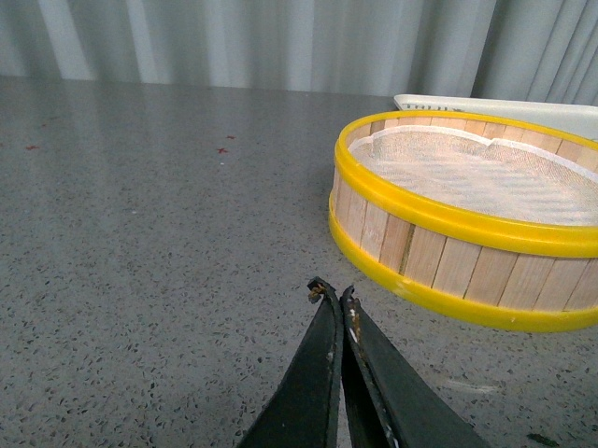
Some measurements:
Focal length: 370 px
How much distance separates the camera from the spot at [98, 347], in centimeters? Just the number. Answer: 18.5
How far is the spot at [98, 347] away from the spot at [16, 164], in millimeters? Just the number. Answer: 286
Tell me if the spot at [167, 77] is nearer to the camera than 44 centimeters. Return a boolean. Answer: false
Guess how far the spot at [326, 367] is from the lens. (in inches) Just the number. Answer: 2.8
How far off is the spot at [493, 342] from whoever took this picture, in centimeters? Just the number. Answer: 20.2
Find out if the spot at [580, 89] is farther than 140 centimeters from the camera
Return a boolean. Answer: false
